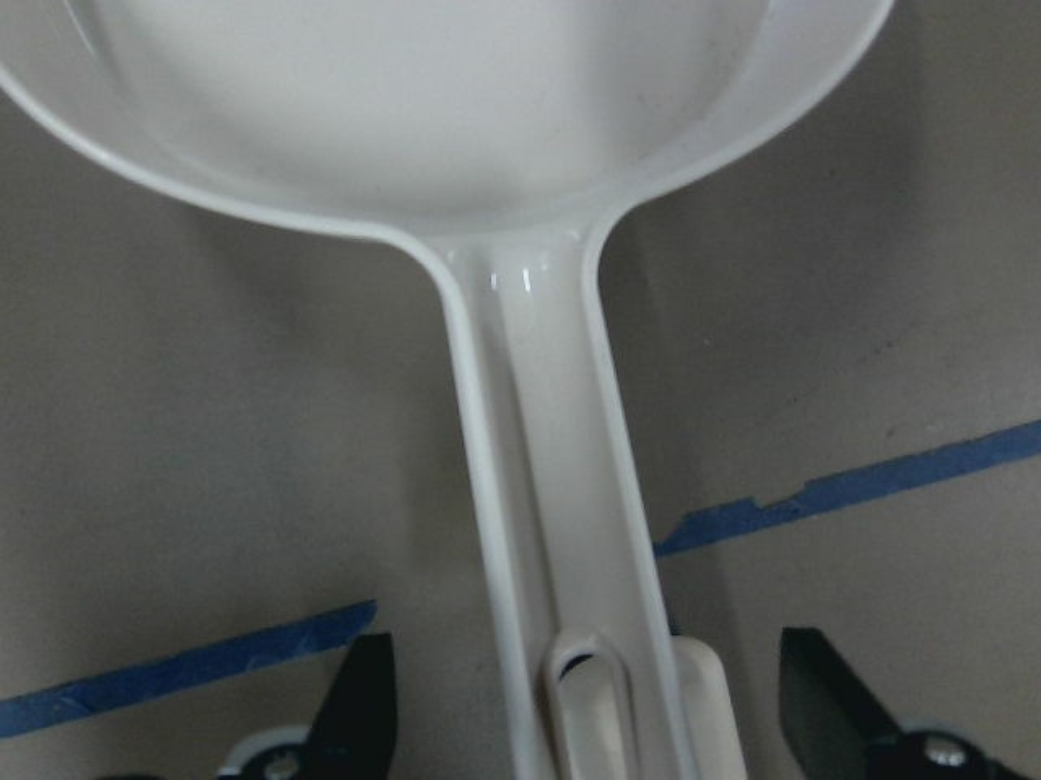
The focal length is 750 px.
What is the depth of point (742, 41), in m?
0.210
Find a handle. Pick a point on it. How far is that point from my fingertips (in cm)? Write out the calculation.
Where the fingertips would meet: at (583, 663), depth ≈ 16.0 cm
Handle: at (565, 543), depth ≈ 13.6 cm
Forward = object depth − fingertip depth = 13.6 − 16.0 = -2.4 cm
Right of the fingertips ≈ -0.5 cm
Down from the fingertips ≈ -3.0 cm
Total distance = √(forward² + right² + down²) = √((-2.4)² + (-0.5)² + (-3.0)²) = 3.9 cm
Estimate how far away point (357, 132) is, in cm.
20.1
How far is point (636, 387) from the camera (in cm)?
21.1
